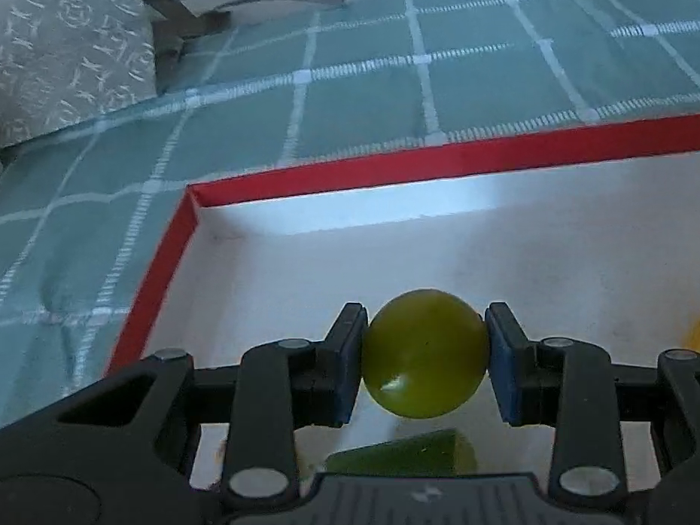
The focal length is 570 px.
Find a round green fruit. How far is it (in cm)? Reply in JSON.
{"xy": [427, 353], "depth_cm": 12.8}
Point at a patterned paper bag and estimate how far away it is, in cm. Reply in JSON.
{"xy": [32, 50], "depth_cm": 38.4}
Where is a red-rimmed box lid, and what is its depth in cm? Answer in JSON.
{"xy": [356, 167], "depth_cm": 25.9}
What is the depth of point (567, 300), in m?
0.215
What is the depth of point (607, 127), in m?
0.251
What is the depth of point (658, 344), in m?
0.191
